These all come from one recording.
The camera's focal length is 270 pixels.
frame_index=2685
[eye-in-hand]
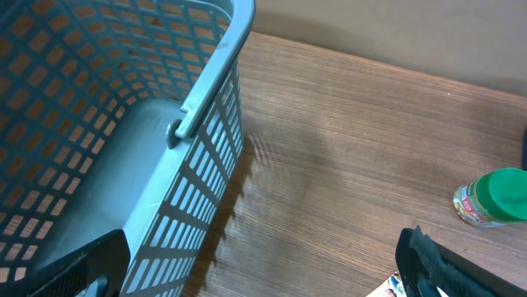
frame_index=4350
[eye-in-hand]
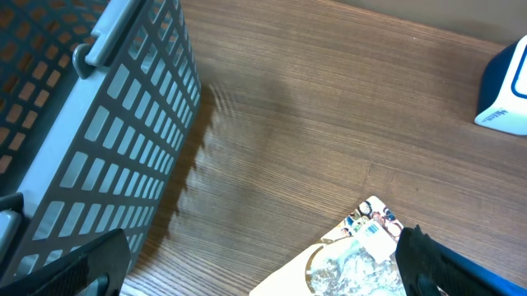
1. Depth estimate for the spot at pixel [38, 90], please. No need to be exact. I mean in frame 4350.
40cm
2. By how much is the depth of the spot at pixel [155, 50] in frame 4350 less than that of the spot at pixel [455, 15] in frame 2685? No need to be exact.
17cm
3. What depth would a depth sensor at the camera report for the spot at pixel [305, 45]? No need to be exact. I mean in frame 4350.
48cm
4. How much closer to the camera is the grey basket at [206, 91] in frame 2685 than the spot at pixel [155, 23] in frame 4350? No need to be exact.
3cm
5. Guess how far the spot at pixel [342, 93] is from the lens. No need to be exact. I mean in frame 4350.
45cm
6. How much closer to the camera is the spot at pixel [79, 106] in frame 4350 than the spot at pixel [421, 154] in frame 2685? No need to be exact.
29cm
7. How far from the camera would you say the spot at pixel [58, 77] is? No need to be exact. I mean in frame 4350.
44cm
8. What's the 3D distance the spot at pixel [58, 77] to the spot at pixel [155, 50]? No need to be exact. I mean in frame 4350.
32cm
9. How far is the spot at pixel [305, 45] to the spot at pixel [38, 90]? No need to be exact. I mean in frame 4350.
44cm
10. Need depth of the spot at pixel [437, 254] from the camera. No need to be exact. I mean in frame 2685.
7cm
